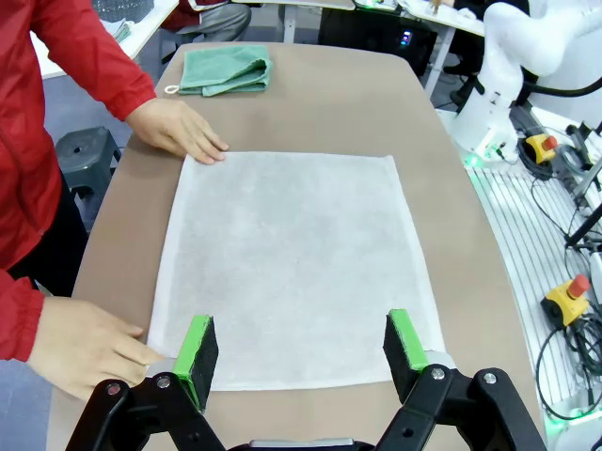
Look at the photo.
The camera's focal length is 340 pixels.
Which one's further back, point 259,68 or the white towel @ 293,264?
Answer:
The more distant is point 259,68.
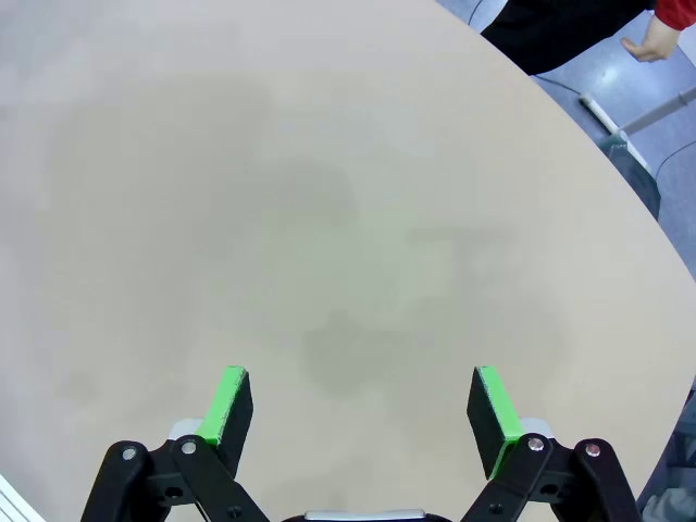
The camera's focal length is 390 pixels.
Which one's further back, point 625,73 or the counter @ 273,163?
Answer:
The more distant is point 625,73.
